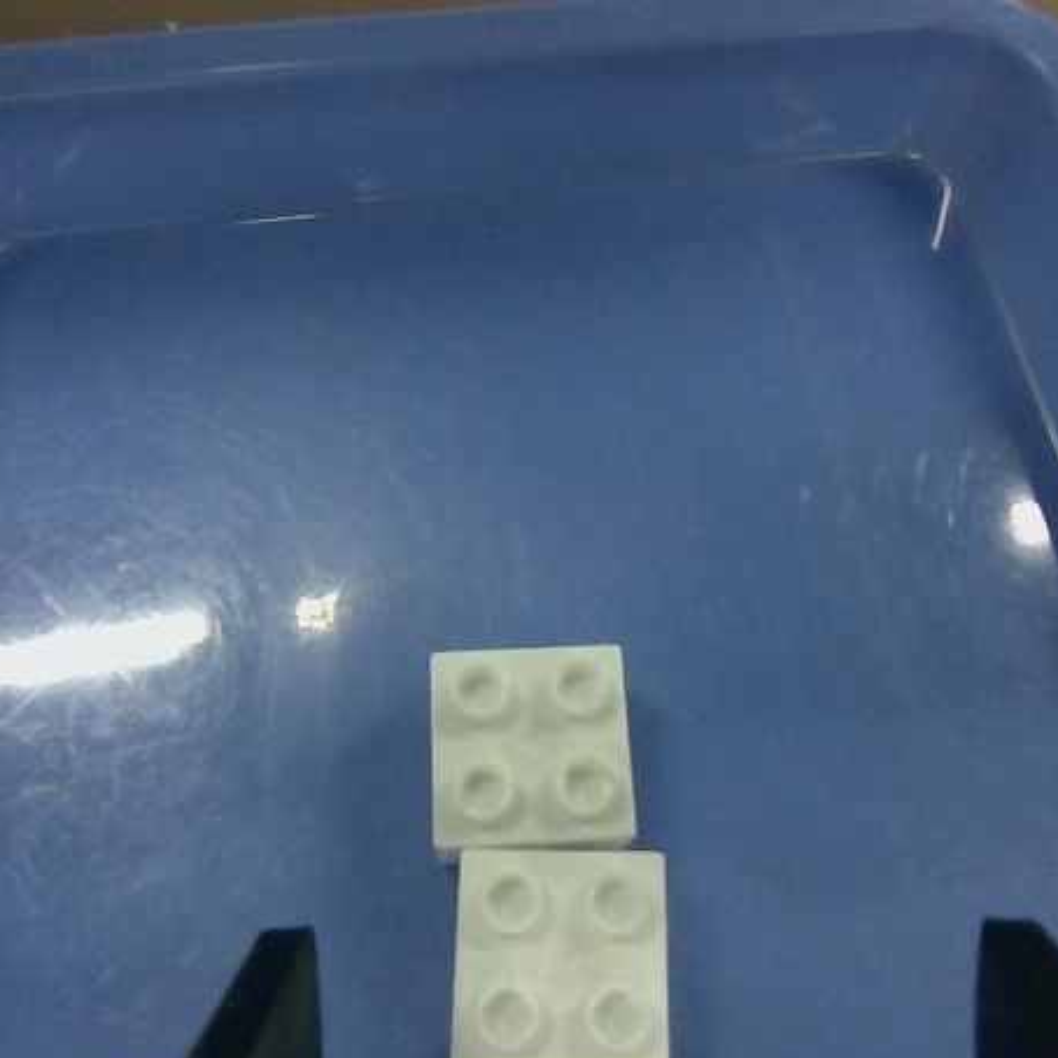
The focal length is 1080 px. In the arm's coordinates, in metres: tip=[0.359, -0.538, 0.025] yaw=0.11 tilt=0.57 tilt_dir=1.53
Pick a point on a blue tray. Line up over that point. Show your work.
Blue tray: pixel (772, 348)
Going straight down, the gripper lands at: (635, 954)
Error right in the picture: about 0.037 m
Error up in the picture: about 0.125 m
Picture right, in the arm's axes = (cos(yaw), sin(yaw)) = (cos(0.11), sin(0.11)) = (0.994, 0.110)
Picture up, in the arm's axes = (-sin(yaw), cos(yaw)) = (-0.110, 0.994)
Move = error right * picture right + error up * picture up = 0.037 * (0.994, 0.110) + 0.125 * (-0.110, 0.994) = (0.023, 0.128) m
Target = tip + move = (0.359, -0.538) + (0.023, 0.128) = (0.382, -0.410) m
Length of the move = sqrt(0.023^2 + 0.128^2) = 0.130 m
Lined up before moving (within 0.02 m)? 0.130 >= 0.02, so no
